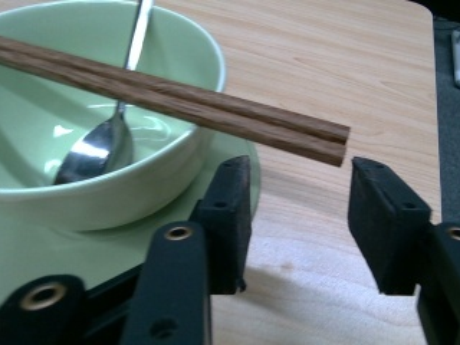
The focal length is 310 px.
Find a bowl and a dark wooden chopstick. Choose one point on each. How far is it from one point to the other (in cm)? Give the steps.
Bowl: at (33, 114), depth ≈ 16.4 cm
Dark wooden chopstick: at (308, 137), depth ≈ 9.9 cm
Gap in the image plane ≈ 13.9 cm
Depth gap = 16.4 − 9.9 = 6.5 cm
Total distance = √(gap in the image plane² + depth gap²) = √(13.9² + 6.5²) = 15.3 cm
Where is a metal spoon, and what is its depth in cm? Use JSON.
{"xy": [99, 154], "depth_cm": 15.0}
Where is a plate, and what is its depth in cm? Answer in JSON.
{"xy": [23, 252], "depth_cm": 14.4}
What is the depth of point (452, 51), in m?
1.54
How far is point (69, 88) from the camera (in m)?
0.17
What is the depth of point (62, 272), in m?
0.14
